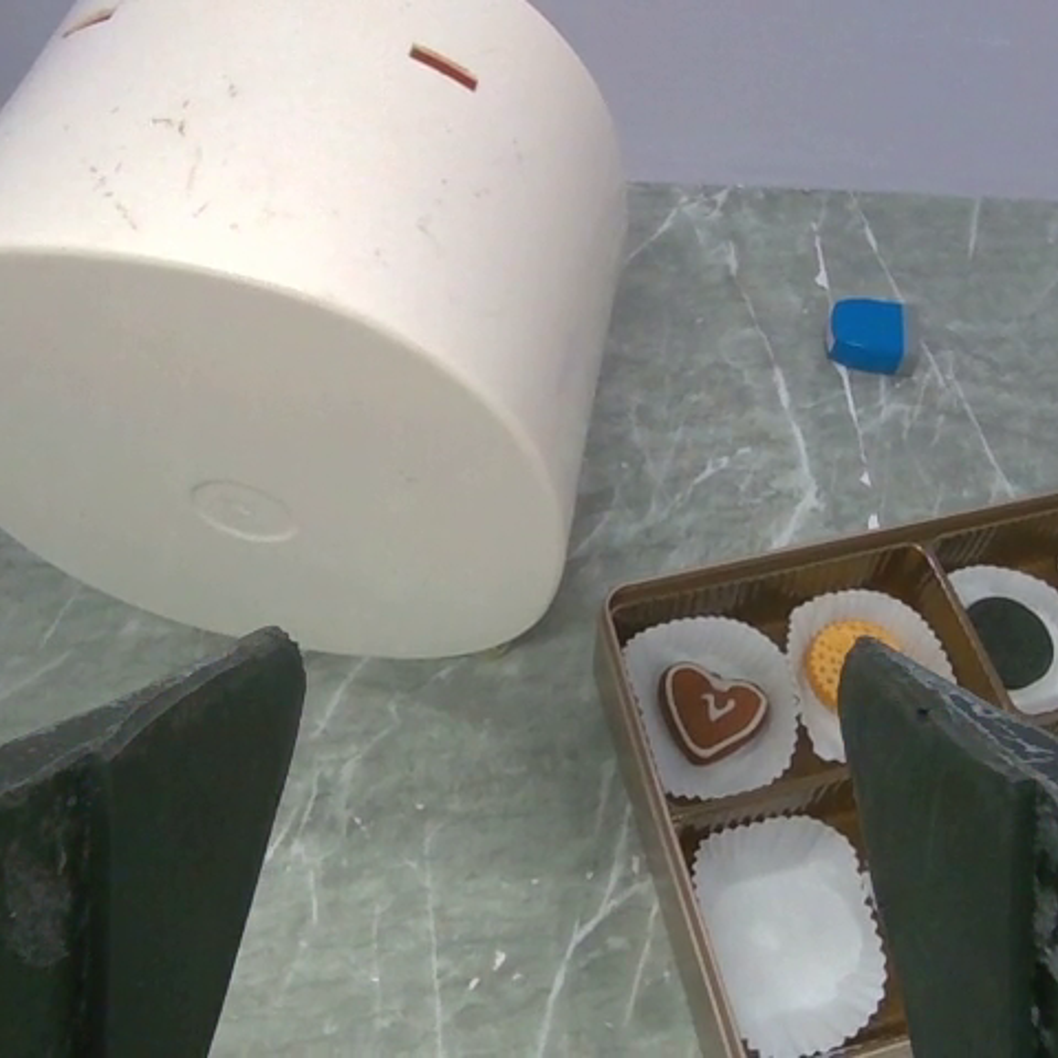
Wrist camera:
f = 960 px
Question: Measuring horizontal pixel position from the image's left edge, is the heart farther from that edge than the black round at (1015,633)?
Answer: no

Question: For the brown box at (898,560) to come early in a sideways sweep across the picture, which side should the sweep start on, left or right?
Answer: right

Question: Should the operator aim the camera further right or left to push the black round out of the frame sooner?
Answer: left

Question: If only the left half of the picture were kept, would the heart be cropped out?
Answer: yes

